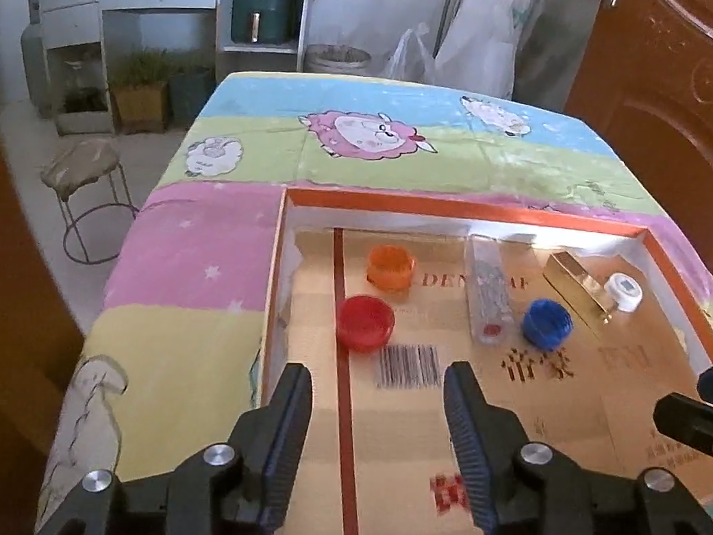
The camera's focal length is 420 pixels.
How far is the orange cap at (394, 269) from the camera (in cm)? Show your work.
Physical size: about 2.9 cm
Edges: (367, 265), (413, 273)
Size in pixels = sqrt((413 - 367)^2 + (273 - 265)^2) = 47 px
Distance from the camera = focal length * physical size / size in pixels = 420 * 2.9 / 47 = 25.9 cm
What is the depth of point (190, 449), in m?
0.165
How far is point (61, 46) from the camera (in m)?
1.185
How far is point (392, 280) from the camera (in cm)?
25.2
